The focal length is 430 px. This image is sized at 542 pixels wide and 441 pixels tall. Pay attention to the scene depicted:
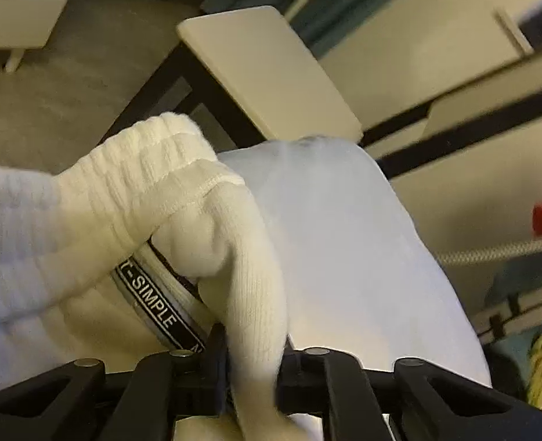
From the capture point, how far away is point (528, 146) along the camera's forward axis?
3.995 ft

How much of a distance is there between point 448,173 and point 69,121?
1.182 meters

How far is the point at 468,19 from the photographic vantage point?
4.083 feet

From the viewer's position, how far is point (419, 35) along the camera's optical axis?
1355 mm

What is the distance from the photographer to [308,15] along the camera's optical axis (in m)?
1.446

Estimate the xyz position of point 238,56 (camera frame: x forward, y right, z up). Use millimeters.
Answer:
(820, -62, 326)

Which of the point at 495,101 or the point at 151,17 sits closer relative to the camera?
the point at 495,101

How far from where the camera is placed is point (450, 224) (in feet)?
4.667

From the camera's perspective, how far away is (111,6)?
1282 mm

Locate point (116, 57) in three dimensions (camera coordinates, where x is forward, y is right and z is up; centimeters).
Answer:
(120.9, -46.5, 50.3)

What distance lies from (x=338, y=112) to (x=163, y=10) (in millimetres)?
887

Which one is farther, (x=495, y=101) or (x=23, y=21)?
(x=23, y=21)

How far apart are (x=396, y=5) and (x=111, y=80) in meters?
0.993

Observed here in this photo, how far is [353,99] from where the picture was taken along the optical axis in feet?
5.081

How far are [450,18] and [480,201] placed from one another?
0.629 m

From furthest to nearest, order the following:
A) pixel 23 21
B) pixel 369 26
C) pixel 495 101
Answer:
1. pixel 369 26
2. pixel 23 21
3. pixel 495 101

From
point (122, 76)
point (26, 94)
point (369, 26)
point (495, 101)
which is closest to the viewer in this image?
point (495, 101)

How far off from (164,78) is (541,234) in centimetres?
92.0

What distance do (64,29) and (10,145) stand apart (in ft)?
1.536

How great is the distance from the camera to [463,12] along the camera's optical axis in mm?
1246

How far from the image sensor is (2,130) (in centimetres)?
86.7

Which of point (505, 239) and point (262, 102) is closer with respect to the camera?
point (262, 102)

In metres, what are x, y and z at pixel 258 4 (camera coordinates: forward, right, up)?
(1.511, -0.039, 0.816)
